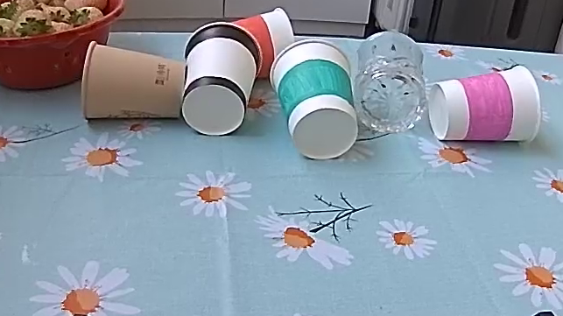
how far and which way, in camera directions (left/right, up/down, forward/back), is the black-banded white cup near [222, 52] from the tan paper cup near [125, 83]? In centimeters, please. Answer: 8 centimetres right / 3 centimetres up / 3 centimetres forward.
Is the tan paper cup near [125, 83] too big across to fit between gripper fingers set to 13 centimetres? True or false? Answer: False.
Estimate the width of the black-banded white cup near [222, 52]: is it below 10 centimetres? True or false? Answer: True.
